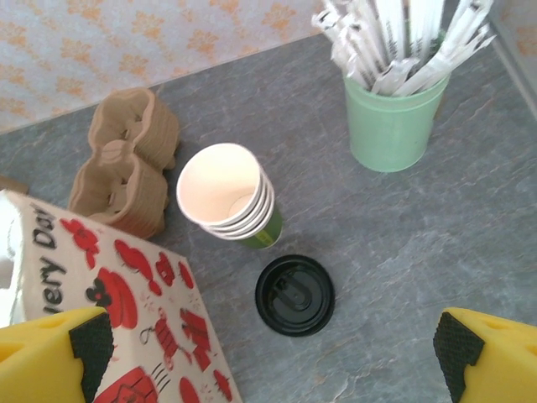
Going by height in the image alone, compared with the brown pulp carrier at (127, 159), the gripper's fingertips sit lower.
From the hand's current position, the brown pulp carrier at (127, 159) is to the left.
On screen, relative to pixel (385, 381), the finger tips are higher.
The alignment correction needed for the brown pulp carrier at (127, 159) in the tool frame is 196 mm left and 73 mm down.
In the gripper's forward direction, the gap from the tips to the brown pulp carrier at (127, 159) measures 350 mm.
